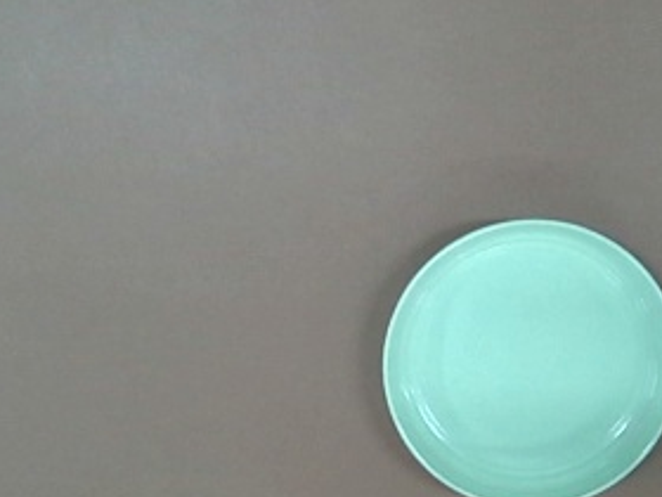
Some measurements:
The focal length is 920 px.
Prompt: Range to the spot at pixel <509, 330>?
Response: approx. 0.626m

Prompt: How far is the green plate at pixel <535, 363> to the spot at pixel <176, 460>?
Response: approx. 0.267m

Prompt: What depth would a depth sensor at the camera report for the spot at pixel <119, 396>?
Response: approx. 0.665m

